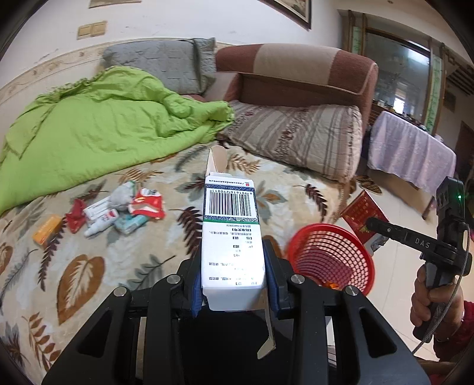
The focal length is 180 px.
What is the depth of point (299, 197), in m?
0.49
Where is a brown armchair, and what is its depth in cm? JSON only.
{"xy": [299, 71], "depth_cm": 63.7}
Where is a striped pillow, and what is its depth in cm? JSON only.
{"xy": [299, 136], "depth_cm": 63.0}
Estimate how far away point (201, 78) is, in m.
0.88
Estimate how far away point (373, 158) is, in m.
1.36
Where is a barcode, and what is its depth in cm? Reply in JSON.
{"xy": [230, 203], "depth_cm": 11.3}
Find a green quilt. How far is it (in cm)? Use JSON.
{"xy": [103, 128], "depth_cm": 53.7}
